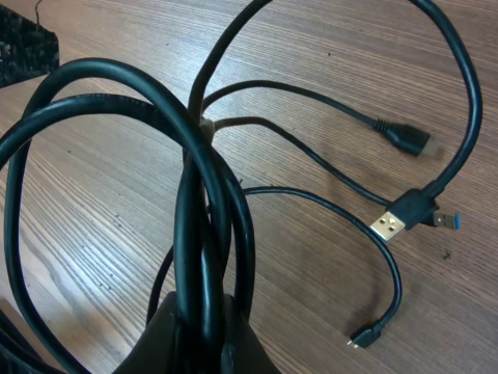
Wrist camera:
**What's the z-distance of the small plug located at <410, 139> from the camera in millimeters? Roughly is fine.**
About 277 millimetres from the camera.

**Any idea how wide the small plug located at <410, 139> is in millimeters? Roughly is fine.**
Probably around 22 millimetres.

